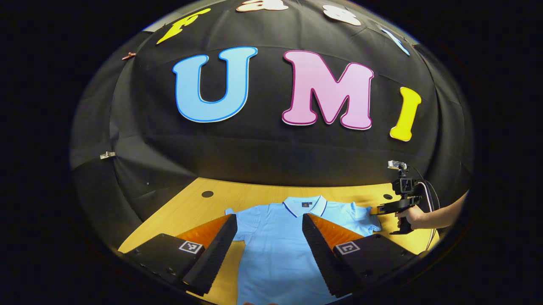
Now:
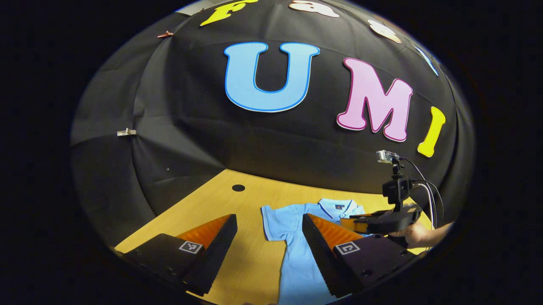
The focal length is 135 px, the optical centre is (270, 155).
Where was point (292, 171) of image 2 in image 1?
[253, 173]
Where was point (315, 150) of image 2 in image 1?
[269, 151]
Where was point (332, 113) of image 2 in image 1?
[278, 112]
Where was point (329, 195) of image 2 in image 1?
[297, 193]
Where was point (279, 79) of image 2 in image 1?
[220, 88]
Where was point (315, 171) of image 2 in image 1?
[275, 170]
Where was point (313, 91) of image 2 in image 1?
[256, 93]
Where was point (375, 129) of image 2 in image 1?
[329, 121]
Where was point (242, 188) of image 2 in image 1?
[211, 194]
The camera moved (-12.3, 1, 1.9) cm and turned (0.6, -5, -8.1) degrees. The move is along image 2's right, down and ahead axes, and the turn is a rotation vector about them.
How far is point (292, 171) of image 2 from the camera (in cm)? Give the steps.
Match in image 1: (253, 173)
Lens distortion: small
With the camera's turn undone = (253, 173) rotated by (-0.6, 5, 8.1) degrees = (262, 173)
Shift in x = 262 − 292 = -30 px
Pixels from centre = 262 − 270 = -8 px
Depth = (focal length × move right − pixels from centre × move ahead) ÷ shift = (135 × (-12.3) − (-8) × 1.9) ÷ (-30) = (-1660.5 − (-15.2)) ÷ (-30) = -1645.3 ÷ (-30) = 54.8 cm
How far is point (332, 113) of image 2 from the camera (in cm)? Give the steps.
Match in image 1: (278, 112)
Lens distortion: too large to triangulate
Depth by eye ≈ 39.4 cm
